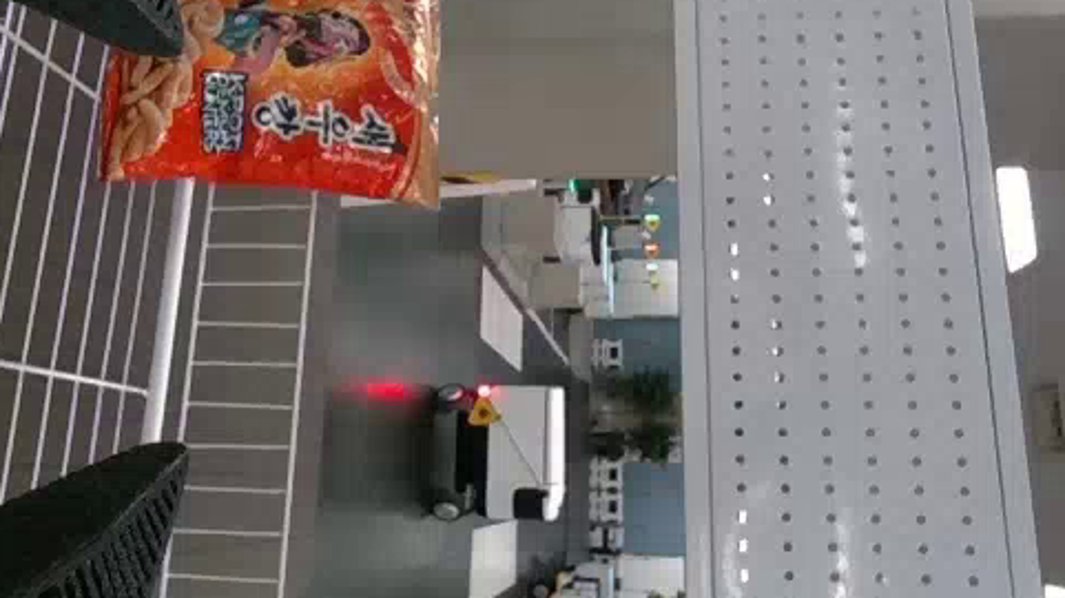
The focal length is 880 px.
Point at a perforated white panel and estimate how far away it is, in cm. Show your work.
Position in the image: (844, 251)
Edge pixels: (680, 249), (1001, 243)
Span in pixels = √((1001 - 680)² + (249 - 243)²) = 321 px
Actual span ≈ 19.5 cm
Distance from the camera = focal length · actual span / span in pixels = 880 · 19.5 / 321 = 53.5 cm
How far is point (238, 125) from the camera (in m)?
0.547
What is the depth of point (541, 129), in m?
2.135
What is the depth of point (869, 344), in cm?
52.3
